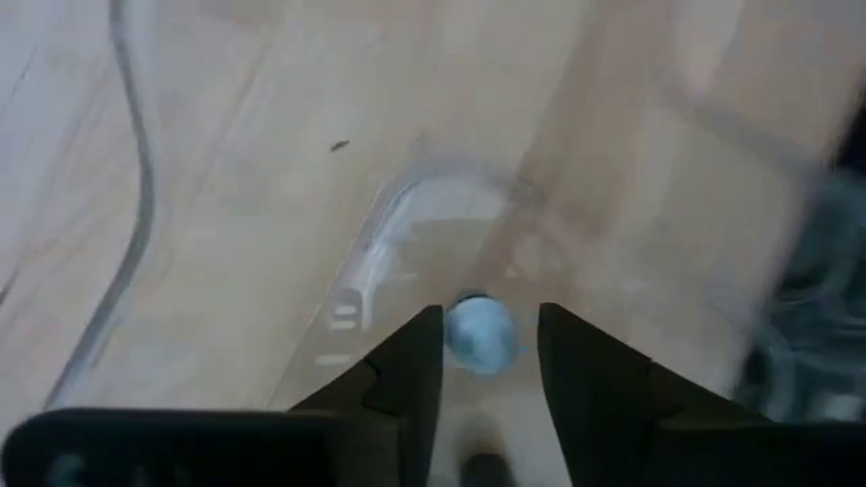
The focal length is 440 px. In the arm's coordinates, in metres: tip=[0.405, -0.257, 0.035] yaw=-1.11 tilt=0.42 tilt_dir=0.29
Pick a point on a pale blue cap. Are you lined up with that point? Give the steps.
Pale blue cap: at (479, 333)
Where the gripper would land: (472, 321)
Error right in the image ~ 0.001 m
Error up in the image ~ -0.003 m
Image right, in the arm's axes = (cos(yaw), sin(yaw)) = (cos(-1.11), sin(-1.11)) = (0.445, -0.896)
Image up, in the arm's axes = (-sin(yaw), cos(yaw)) = (0.896, 0.445)
Move = error right * image right + error up * image up = 0.001 * (0.445, -0.896) + (-0.003) * (0.896, 0.445) = (-0.002, -0.002) m
New position = tip + move = (0.405, -0.257) + (-0.002, -0.002) = (0.403, -0.259) m
Length of the move = sqrt((-0.002)**2 + (-0.002)**2) = 0.003 m
Lined up (within 0.02 m)? 0.003 < 0.02, so yes
